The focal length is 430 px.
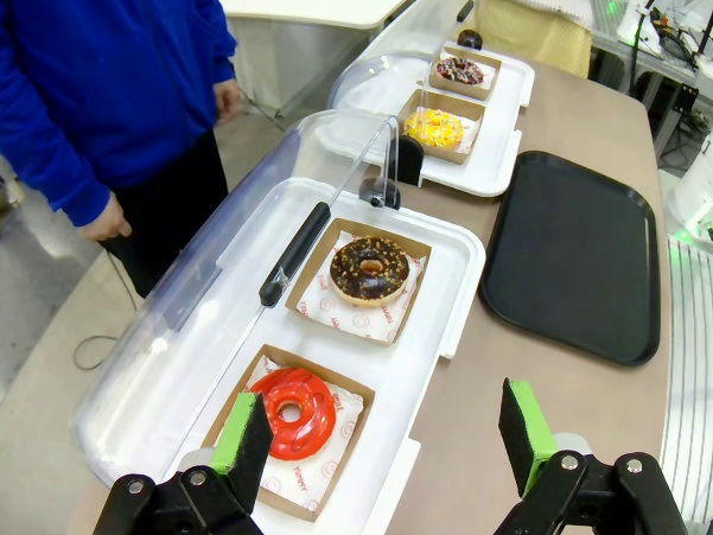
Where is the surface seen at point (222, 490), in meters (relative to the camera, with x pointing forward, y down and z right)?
(0.089, 0.053, -0.032)

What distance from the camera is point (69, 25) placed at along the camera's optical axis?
418mm

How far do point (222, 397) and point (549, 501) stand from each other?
1.371 feet

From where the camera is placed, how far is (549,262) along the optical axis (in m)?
0.547

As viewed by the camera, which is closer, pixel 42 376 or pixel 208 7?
pixel 208 7

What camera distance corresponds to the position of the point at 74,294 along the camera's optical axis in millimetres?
1540

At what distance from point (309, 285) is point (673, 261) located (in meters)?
0.691

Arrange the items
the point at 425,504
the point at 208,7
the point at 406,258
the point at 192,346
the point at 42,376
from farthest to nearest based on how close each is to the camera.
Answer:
1. the point at 42,376
2. the point at 208,7
3. the point at 406,258
4. the point at 192,346
5. the point at 425,504

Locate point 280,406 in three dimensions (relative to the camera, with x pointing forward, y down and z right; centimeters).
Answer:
(40.0, 13.5, -7.4)

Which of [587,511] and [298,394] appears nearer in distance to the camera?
[587,511]

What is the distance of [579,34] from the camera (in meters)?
1.115

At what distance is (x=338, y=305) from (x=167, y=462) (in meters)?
0.264

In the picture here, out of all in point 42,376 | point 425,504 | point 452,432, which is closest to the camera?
point 425,504

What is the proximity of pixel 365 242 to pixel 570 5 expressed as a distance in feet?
4.164

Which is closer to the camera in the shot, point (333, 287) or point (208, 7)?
point (333, 287)

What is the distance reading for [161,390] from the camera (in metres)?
0.439

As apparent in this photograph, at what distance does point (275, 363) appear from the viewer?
1.454 feet

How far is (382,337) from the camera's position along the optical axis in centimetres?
47.9

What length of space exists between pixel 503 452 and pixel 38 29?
0.773m

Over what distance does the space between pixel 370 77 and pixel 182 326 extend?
40.2 cm

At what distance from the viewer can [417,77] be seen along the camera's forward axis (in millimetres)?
533

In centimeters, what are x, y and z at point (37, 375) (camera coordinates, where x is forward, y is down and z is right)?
(133.1, 42.7, -125.8)

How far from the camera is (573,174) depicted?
2.138ft
